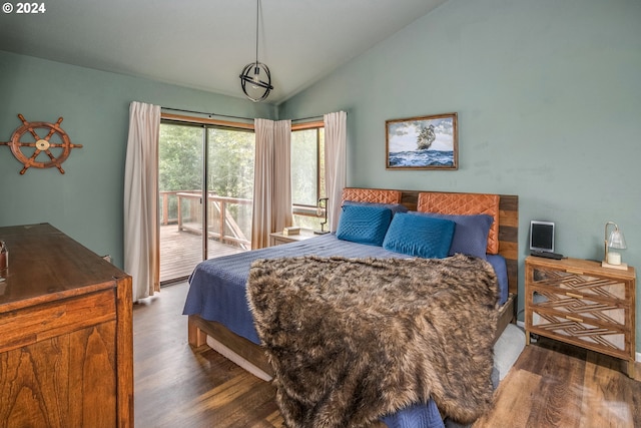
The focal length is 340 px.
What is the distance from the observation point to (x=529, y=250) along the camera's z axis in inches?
118

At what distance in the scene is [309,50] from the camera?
3.79 metres

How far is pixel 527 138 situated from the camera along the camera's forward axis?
2.96m

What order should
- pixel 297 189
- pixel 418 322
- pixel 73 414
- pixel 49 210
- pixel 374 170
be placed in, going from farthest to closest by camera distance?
pixel 297 189
pixel 374 170
pixel 49 210
pixel 418 322
pixel 73 414

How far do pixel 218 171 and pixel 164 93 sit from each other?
1112 mm

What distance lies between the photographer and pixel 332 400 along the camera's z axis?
154cm

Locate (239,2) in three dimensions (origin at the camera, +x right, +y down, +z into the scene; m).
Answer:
(-0.67, -1.76, 2.87)

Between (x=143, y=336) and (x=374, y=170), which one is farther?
(x=374, y=170)

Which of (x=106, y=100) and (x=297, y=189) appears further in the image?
(x=297, y=189)

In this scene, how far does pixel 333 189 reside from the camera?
4273 mm

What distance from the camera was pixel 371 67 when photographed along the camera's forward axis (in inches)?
157

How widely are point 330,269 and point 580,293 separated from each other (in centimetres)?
183

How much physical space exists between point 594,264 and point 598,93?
1.29 meters

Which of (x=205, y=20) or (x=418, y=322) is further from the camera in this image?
(x=205, y=20)

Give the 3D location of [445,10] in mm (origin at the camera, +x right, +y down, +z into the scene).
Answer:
(1216, -1983, 3359)

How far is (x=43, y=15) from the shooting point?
8.51 ft

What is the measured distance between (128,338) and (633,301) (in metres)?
2.96

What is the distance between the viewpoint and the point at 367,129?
4.07 meters

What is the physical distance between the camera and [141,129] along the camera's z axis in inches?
142

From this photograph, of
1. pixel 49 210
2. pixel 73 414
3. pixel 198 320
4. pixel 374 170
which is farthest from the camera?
pixel 374 170

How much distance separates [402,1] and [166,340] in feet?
11.9

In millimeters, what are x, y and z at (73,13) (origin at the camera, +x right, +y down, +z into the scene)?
(-1881, -1526, 2625)

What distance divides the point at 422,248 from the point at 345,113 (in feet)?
6.60
